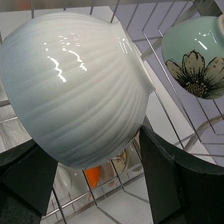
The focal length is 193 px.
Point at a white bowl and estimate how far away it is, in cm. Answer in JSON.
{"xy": [73, 82], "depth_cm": 9.1}
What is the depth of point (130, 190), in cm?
52.9
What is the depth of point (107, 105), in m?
0.100
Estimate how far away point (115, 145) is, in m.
0.113
